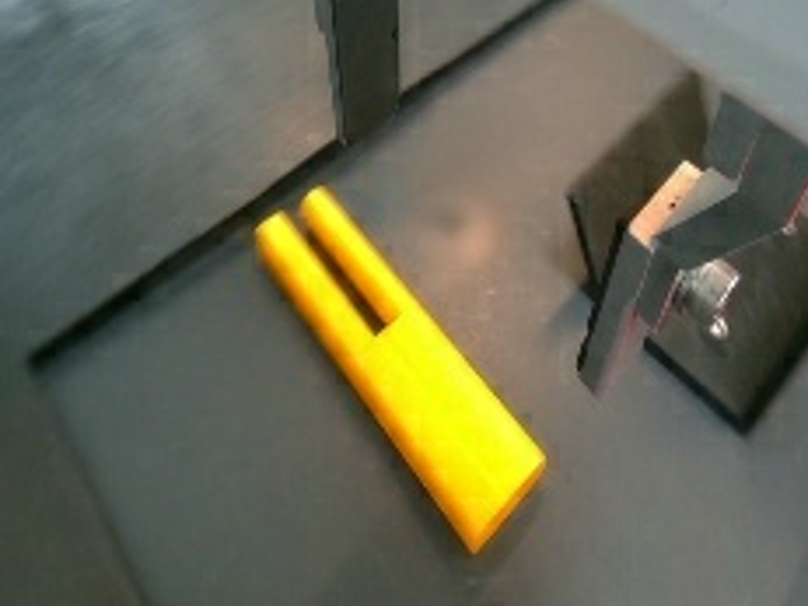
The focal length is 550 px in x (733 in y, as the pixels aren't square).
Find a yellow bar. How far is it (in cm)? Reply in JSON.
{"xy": [442, 418], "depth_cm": 21.4}
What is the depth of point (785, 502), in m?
0.220
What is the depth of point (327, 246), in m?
0.264
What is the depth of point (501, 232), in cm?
28.6
